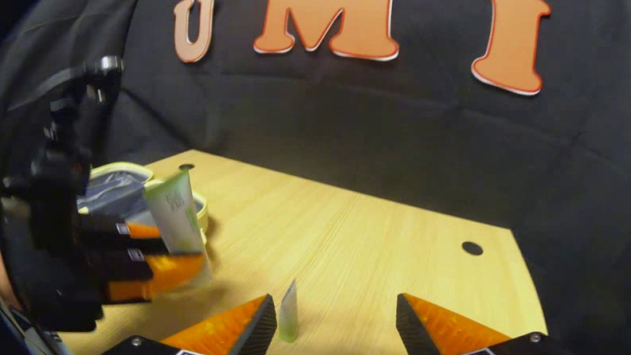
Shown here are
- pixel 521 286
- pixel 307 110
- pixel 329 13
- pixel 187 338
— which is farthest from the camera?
pixel 307 110

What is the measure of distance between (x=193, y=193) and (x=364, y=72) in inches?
18.14

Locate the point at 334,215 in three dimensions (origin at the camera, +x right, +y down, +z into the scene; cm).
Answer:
(4.2, 9.7, 57.1)

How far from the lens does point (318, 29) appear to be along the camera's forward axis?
0.494 m

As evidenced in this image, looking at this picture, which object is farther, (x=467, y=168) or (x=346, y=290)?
(x=467, y=168)

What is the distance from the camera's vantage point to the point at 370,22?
43.8 centimetres

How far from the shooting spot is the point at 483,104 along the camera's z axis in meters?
0.421

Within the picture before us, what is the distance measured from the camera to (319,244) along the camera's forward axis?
18.52 inches

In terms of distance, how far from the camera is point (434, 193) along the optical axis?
571 millimetres

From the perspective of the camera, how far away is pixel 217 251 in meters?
0.428

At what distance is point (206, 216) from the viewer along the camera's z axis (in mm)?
450

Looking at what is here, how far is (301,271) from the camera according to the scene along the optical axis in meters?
0.397

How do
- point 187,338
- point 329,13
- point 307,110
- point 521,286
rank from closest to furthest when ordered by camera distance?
point 187,338, point 521,286, point 329,13, point 307,110

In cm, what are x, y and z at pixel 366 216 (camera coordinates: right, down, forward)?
(11.7, 10.0, 57.3)

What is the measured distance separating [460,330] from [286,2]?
710 mm

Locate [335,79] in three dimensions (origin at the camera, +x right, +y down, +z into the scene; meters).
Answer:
(0.043, -0.254, 0.542)

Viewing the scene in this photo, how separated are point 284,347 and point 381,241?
1.001 ft

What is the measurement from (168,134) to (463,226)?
108.8 centimetres

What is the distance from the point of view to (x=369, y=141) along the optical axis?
23.00 inches

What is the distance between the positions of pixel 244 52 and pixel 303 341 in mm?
730

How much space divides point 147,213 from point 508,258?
0.811 metres

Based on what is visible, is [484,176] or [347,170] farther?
[347,170]
